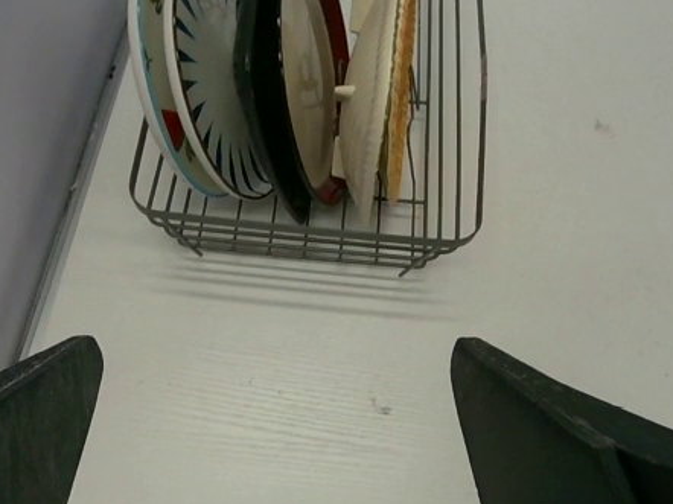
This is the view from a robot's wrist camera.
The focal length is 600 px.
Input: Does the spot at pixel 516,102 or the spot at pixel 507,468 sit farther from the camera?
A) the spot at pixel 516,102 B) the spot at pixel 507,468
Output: A) the spot at pixel 516,102
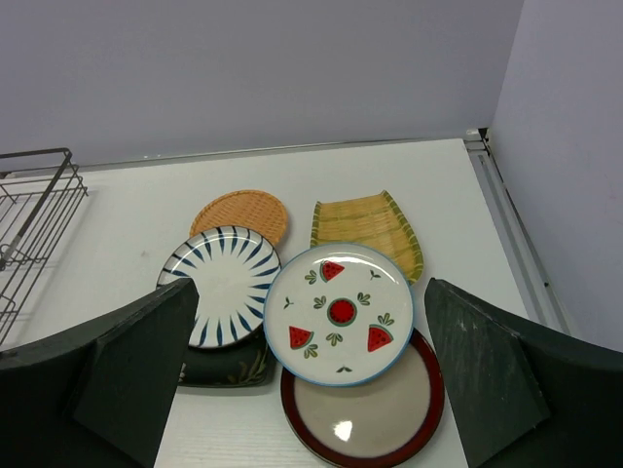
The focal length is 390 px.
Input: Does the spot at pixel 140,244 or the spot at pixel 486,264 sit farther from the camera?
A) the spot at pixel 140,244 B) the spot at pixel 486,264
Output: A) the spot at pixel 140,244
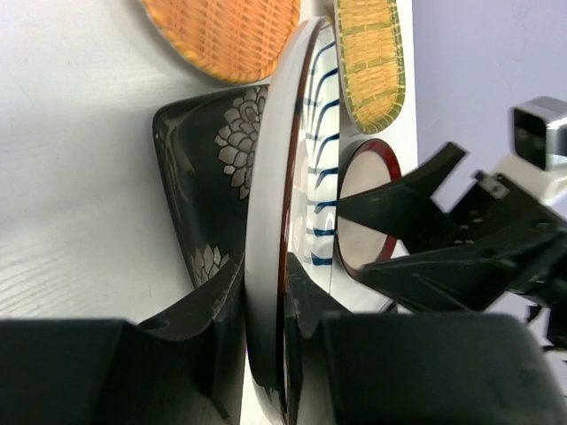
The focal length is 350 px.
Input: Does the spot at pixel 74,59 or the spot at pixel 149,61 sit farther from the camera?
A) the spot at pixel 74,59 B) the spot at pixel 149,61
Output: B) the spot at pixel 149,61
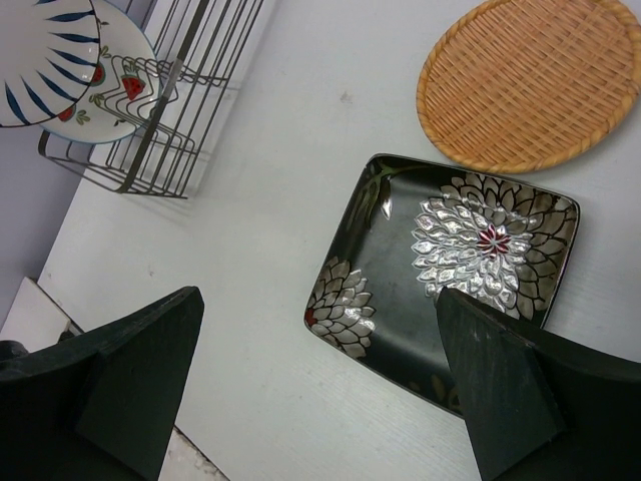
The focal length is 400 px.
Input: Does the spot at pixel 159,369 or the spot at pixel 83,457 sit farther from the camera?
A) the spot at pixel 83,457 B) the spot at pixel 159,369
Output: B) the spot at pixel 159,369
